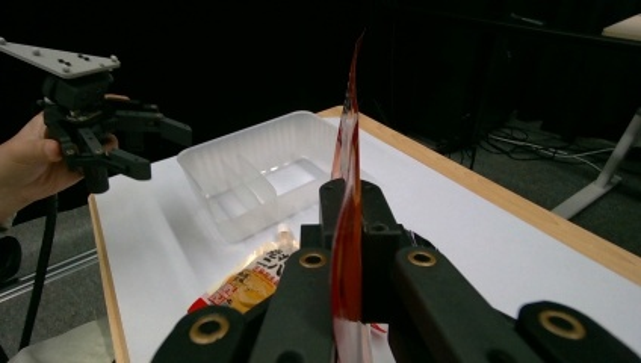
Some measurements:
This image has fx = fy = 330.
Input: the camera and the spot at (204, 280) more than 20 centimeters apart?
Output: Yes.
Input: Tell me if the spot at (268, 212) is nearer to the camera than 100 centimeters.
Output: Yes.
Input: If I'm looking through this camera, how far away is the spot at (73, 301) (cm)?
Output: I'd estimate 119.4 centimeters.
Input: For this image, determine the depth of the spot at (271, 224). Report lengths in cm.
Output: Depth: 48.0 centimeters.
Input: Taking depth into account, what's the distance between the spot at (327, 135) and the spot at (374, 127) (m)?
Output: Close to 0.225 meters.
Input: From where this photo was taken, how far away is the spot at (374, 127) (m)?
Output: Close to 0.741 meters.
